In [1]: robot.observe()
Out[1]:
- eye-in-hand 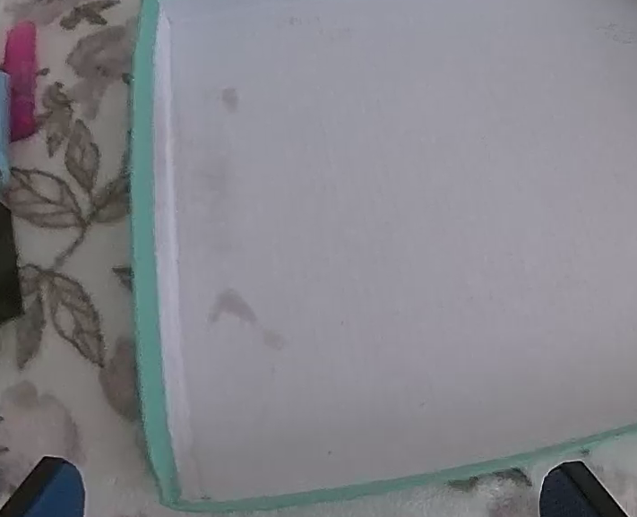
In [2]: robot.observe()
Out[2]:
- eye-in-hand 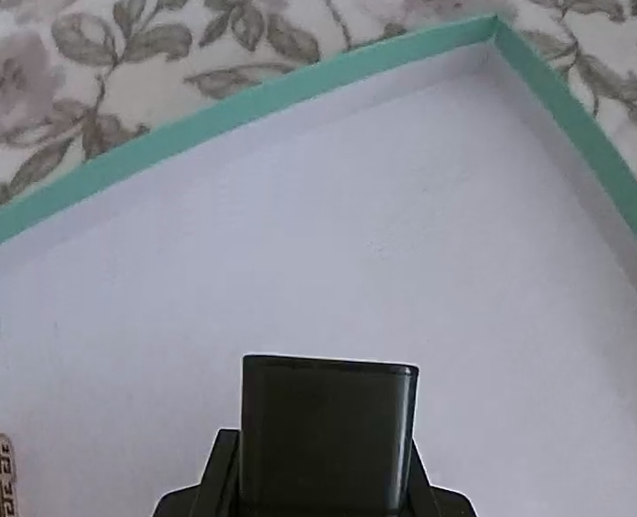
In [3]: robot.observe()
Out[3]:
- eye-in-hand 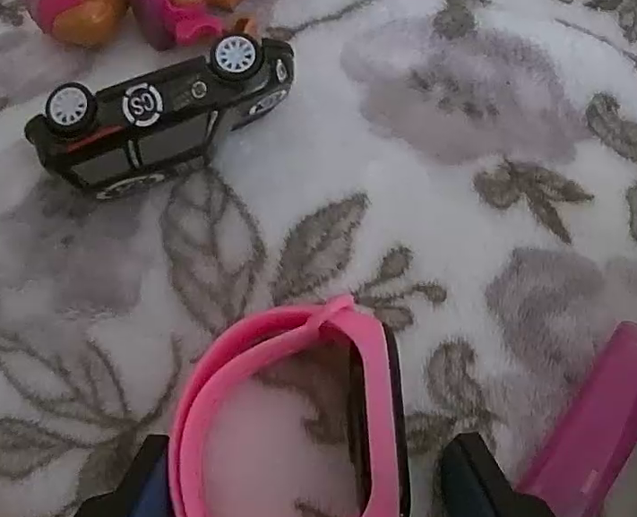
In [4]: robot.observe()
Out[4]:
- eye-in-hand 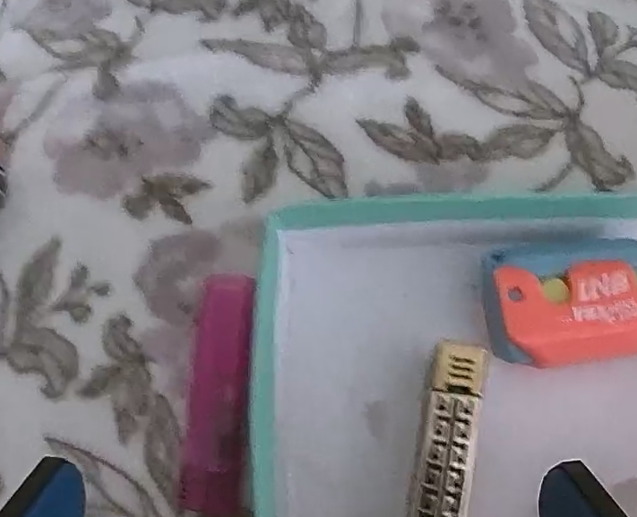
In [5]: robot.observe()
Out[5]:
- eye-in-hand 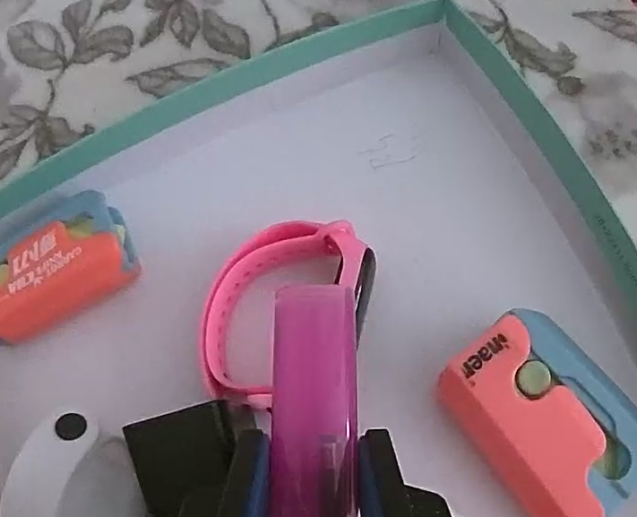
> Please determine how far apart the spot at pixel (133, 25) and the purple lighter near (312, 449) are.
~0.221 metres.
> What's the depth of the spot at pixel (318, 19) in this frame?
~0.232 metres.
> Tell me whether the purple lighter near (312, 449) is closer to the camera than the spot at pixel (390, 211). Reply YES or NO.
YES.
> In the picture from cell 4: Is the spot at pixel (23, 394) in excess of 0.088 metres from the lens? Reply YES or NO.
YES.
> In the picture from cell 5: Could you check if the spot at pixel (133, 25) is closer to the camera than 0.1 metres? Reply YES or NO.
NO.
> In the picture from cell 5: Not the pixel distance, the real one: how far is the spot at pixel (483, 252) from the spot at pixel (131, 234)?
~0.128 metres.
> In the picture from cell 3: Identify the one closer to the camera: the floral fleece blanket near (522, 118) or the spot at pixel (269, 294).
The spot at pixel (269, 294).
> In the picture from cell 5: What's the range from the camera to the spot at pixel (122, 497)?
~0.142 metres.
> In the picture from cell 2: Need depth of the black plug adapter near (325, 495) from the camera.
~0.085 metres.
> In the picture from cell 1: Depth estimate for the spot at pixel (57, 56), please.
~0.256 metres.
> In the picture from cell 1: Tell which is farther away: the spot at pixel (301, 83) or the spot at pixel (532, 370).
The spot at pixel (301, 83).
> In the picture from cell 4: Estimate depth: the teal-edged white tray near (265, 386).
~0.155 metres.
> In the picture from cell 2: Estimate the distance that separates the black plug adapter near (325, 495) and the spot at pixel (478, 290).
~0.104 metres.
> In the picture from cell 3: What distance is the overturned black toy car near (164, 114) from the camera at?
~0.127 metres.
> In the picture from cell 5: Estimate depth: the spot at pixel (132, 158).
~0.200 metres.
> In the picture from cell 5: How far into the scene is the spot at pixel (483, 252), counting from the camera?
~0.183 metres.
